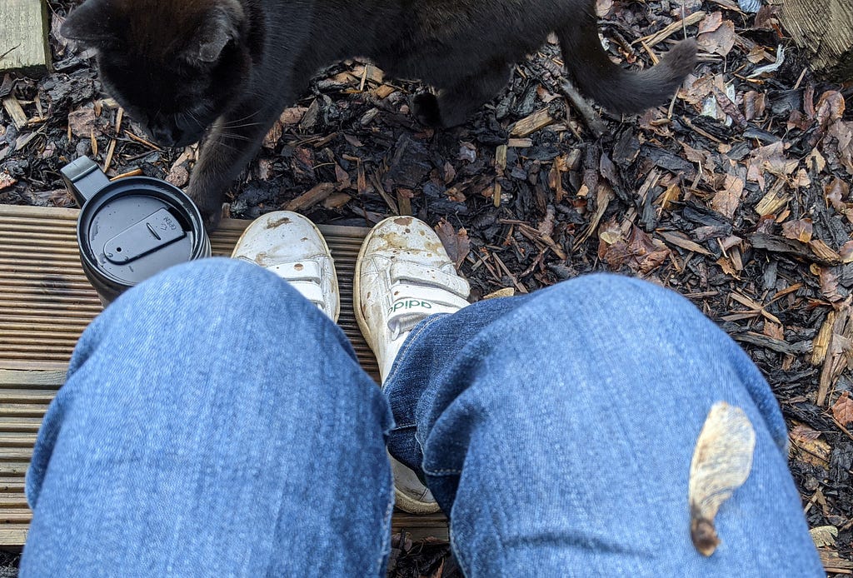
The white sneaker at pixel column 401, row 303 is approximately 9.5 cm in width.
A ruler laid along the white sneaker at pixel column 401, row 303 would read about 24.7 cm.
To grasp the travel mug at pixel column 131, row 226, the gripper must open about 9.1 cm.
